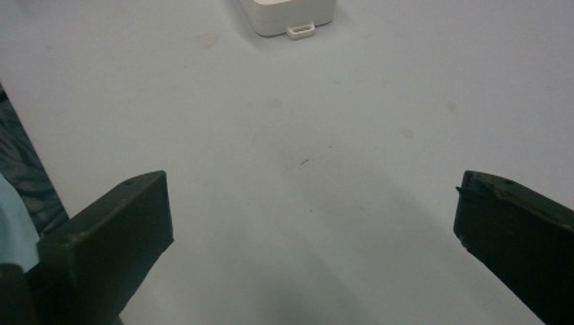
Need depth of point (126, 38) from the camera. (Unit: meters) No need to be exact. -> Looks like 0.23m.
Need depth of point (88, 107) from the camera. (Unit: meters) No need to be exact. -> Looks like 0.19m.
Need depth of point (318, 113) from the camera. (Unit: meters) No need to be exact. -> Looks like 0.19m.
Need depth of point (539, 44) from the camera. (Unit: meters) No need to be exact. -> Looks like 0.23m.
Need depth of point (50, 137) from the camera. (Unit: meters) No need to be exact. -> Looks like 0.18m.
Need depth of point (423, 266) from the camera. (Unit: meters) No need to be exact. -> Looks like 0.14m.
